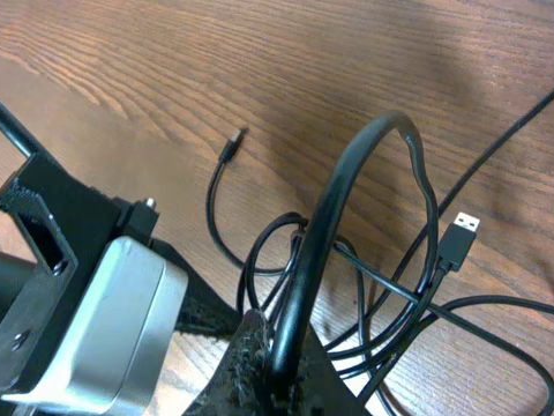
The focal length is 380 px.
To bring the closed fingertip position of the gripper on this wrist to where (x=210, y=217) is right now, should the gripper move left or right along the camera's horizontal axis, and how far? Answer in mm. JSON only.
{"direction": "left", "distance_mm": 61}

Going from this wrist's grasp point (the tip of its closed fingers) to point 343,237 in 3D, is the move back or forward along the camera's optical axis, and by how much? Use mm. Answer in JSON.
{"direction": "forward", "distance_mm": 204}

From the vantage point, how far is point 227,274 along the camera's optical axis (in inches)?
13.38

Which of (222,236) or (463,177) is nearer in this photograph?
(463,177)

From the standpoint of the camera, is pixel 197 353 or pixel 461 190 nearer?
pixel 461 190

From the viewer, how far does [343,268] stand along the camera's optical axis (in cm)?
29.6

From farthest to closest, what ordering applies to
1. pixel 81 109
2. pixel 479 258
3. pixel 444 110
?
pixel 81 109, pixel 444 110, pixel 479 258

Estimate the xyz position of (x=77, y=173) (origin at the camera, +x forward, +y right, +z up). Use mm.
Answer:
(456, -248, 42)

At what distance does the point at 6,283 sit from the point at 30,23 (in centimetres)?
60.2

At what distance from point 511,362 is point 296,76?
275 millimetres

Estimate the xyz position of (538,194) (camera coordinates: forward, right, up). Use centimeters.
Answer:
(24.9, 17.1, 0.9)

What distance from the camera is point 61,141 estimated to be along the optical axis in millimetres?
482

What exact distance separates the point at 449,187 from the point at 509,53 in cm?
10.4

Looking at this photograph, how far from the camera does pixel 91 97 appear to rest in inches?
18.49

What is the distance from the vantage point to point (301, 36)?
348 millimetres

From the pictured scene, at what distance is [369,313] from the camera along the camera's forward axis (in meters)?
0.28

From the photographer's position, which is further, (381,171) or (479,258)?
(381,171)

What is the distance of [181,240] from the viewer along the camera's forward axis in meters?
0.37

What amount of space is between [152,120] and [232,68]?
110mm

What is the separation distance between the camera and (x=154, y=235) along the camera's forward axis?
385 mm

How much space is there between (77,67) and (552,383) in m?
0.59

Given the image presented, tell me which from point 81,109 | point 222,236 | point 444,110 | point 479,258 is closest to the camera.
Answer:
point 479,258

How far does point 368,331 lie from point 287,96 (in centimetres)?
21.2

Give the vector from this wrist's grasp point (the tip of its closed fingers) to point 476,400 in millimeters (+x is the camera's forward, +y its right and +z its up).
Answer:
(150, 132, -90)

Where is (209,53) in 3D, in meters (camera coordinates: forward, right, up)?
(0.395, -0.072, 0.164)

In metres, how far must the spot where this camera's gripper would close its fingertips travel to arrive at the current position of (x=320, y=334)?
0.21

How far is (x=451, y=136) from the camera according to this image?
278 mm
